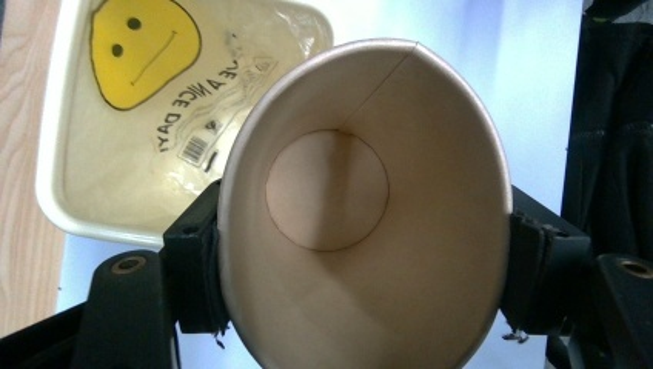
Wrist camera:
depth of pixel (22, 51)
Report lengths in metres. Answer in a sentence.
Pixel (22, 51) appears at a camera distance of 0.336 metres.

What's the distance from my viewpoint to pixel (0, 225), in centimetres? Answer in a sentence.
Relative to the camera, pixel (0, 225) sits at a depth of 33.7 centimetres.

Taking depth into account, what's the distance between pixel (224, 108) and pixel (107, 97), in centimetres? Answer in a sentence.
The direct distance between pixel (224, 108) and pixel (107, 97) works out to 9.4 centimetres.

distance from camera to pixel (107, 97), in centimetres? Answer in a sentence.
The camera sees pixel (107, 97) at a depth of 22.2 centimetres.

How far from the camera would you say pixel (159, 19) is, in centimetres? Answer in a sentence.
Measured from the camera, pixel (159, 19) is 21.6 centimetres away.

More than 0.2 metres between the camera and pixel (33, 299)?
yes

